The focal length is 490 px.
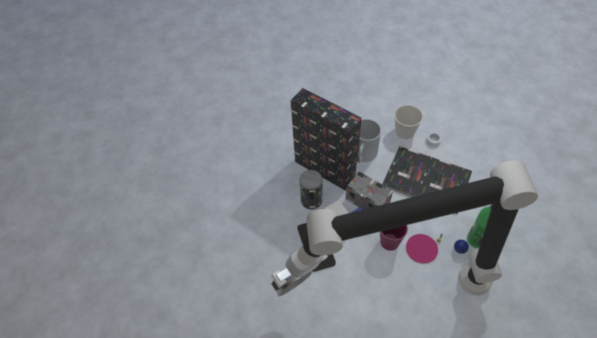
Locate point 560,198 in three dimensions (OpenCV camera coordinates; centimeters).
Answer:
(77.9, 8.7, 144.8)

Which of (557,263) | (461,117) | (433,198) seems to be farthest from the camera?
(461,117)

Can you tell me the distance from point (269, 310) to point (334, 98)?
30.63 inches

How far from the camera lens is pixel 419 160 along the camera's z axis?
153.0cm

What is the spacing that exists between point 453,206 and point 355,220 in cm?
18.2

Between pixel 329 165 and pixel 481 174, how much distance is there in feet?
1.569

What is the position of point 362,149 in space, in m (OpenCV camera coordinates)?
(0.198, -0.059, 1.495)

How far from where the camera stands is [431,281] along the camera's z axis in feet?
4.323

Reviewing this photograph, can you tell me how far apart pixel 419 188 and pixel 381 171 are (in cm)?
13.1

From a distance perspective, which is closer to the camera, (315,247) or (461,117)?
(315,247)

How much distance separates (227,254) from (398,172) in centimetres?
57.8

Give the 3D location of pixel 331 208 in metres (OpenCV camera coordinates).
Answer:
(0.093, 0.113, 1.383)

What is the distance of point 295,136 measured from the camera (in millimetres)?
1440

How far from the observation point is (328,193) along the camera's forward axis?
148.6cm

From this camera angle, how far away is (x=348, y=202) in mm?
1467

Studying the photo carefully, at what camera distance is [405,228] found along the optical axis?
1.325 m

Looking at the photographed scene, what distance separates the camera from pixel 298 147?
1478mm

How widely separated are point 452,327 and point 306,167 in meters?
0.622

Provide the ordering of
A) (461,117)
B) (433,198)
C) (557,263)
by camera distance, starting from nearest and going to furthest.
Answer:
1. (433,198)
2. (557,263)
3. (461,117)

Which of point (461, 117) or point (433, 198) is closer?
point (433, 198)

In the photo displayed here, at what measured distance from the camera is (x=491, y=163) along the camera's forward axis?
5.014ft

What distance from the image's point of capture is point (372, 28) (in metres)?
1.908

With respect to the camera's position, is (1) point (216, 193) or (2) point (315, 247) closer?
(2) point (315, 247)
